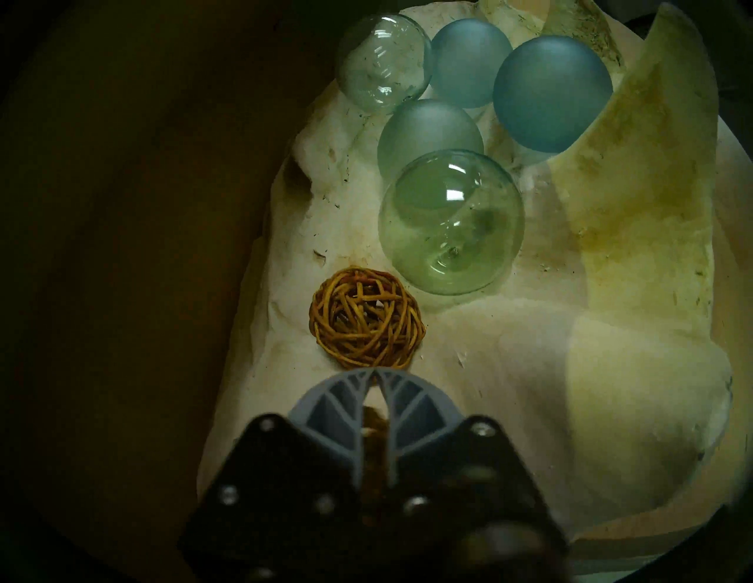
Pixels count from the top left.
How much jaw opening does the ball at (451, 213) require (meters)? 0.100 meters
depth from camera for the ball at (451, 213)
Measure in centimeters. 18.2 centimeters
